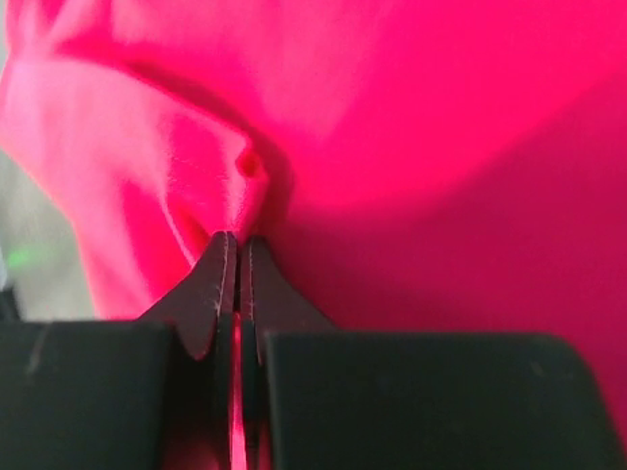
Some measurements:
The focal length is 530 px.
Is the red cloth at pixel (376, 62) left or right of the robot hand?
Right.

